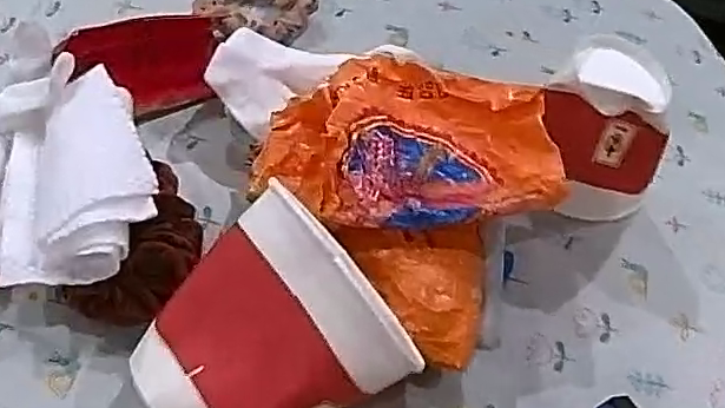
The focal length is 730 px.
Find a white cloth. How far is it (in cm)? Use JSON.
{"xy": [38, 196], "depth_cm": 29.7}
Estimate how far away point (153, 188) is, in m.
0.29
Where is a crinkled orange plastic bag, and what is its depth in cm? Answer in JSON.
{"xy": [397, 143], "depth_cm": 29.5}
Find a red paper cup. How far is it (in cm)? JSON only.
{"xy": [274, 335], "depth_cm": 24.4}
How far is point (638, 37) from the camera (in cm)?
44.6
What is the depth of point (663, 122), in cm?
29.4
